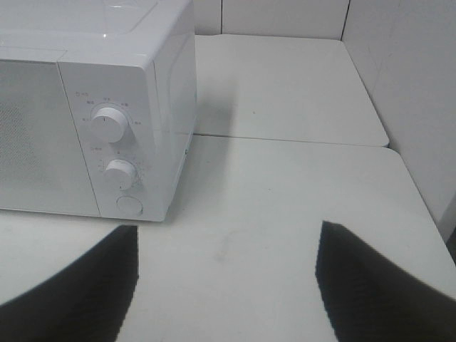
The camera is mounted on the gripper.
If you rotated this photo by 180 degrees, would the round button at 130,206 be the lower of the two, compared with the knob at 110,122? no
For a narrow frame that holds only half the photo, left or right, which half should go in so the part of the microwave at 98,74 is excluded? right
With y measured upward from the image's bottom edge, which of the round button at 130,206 or the knob at 110,122 comes first when sorting by y descending? the knob
